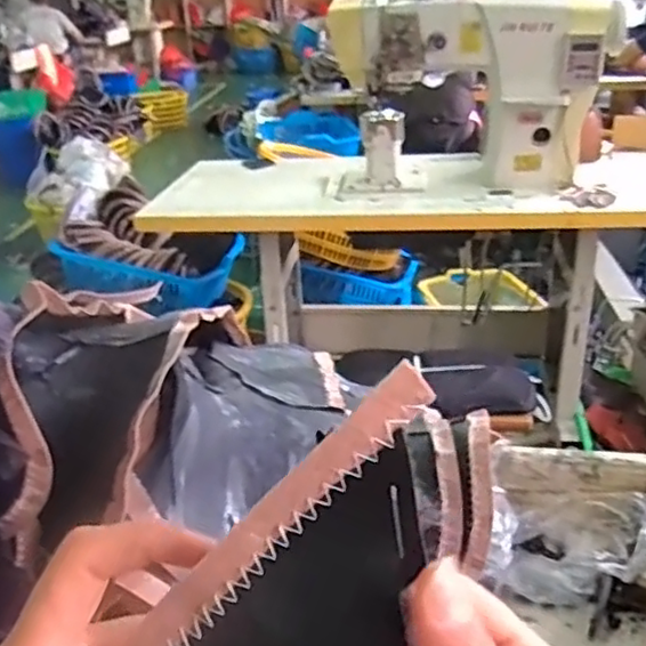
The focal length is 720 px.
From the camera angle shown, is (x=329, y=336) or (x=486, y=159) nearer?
(x=486, y=159)

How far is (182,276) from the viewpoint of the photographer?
1998 mm

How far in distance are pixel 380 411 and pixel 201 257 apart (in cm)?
185.2

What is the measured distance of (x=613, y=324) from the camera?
2.030m

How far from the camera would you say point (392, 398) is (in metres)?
0.212

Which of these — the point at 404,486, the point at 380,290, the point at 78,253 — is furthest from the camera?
the point at 380,290

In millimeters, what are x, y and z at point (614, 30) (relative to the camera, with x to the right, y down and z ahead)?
(580, -582, 1414)

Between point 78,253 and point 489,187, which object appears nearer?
point 489,187

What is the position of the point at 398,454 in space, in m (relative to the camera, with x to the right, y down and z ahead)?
(0.023, 0.039, 0.213)

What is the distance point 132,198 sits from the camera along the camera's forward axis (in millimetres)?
2256

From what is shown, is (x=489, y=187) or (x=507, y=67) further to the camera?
(x=489, y=187)

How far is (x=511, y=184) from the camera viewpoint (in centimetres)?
160.7

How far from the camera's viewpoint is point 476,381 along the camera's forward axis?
134.9cm

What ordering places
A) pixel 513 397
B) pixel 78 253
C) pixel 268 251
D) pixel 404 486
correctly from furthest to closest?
pixel 78 253
pixel 268 251
pixel 513 397
pixel 404 486

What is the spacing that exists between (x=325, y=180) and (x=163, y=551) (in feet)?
5.117

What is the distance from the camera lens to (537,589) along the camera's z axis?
1.938 ft

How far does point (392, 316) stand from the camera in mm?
2072

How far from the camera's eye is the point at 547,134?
5.053 feet

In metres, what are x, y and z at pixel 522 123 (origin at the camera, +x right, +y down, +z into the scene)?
(0.428, -0.428, 1.533)

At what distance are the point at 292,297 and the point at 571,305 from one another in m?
0.754

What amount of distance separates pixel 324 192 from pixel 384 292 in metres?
0.676

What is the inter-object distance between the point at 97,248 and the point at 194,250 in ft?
0.946

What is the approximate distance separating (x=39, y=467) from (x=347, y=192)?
4.270ft
